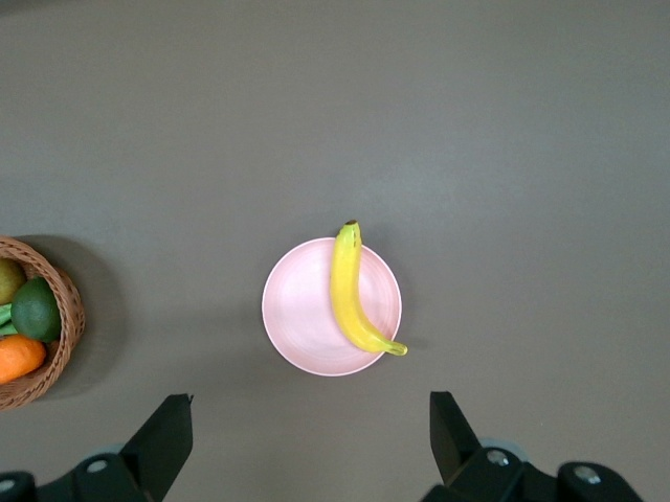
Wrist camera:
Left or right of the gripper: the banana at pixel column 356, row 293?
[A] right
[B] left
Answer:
[A]
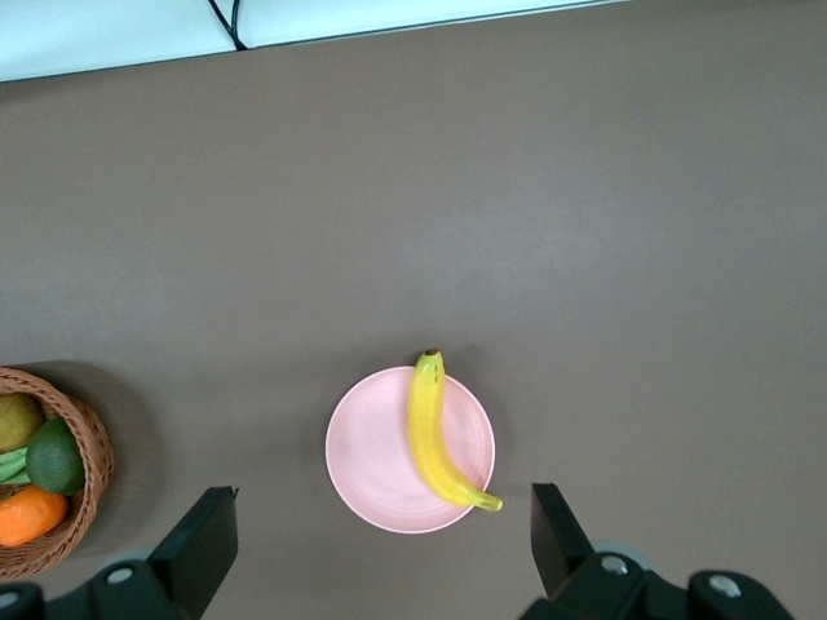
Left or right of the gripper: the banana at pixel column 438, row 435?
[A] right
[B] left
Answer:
[A]
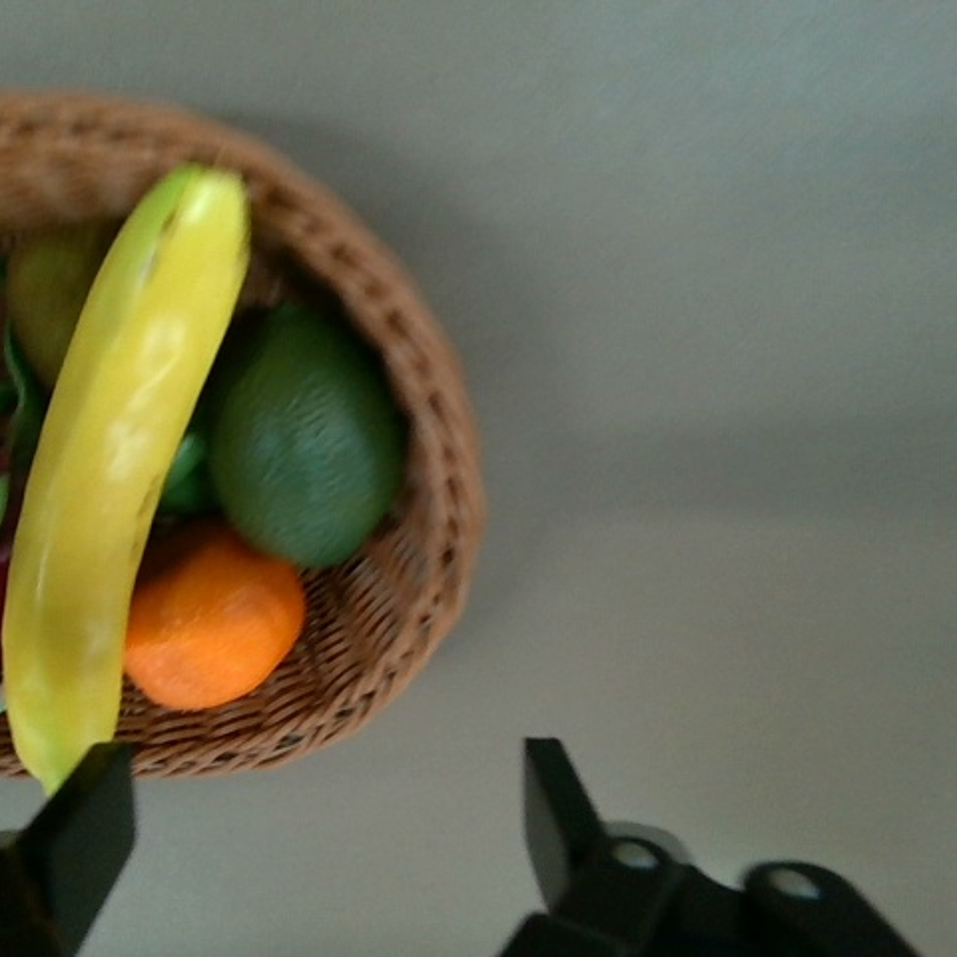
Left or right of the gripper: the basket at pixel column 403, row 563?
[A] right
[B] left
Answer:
[A]
